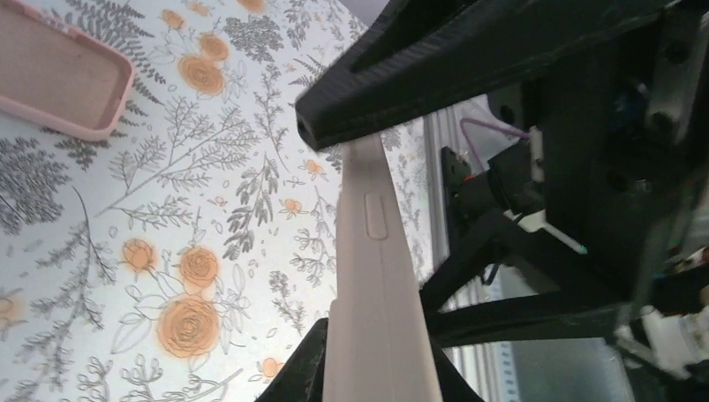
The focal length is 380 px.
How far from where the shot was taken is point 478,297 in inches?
19.75

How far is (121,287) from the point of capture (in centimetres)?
23.1

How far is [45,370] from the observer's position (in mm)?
194

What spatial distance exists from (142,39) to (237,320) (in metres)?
0.238

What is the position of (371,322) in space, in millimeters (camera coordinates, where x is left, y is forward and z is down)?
(-2, 54, 17)

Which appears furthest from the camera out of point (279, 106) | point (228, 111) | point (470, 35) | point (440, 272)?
point (279, 106)

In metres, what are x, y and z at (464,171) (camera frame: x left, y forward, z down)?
(-0.176, 0.608, -0.046)

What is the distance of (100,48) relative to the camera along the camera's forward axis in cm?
27.2

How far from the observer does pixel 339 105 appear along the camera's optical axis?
0.261 ft

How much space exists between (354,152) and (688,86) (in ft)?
0.280

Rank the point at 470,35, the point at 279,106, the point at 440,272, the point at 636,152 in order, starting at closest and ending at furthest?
the point at 470,35, the point at 636,152, the point at 440,272, the point at 279,106

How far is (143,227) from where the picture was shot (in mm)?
254

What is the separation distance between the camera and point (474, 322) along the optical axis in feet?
0.445

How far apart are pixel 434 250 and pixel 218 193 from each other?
11.15 inches

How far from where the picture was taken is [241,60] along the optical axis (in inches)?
14.95

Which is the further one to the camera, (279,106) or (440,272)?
(279,106)

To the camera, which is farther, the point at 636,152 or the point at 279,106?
the point at 279,106

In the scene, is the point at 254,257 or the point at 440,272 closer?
the point at 440,272

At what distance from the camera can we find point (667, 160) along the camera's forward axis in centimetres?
10.5

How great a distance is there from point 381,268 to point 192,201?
25.5cm

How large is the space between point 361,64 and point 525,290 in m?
0.603

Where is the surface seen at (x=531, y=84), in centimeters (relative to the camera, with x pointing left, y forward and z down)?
(-6.0, 12.6, -3.9)

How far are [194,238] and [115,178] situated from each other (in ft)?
0.211
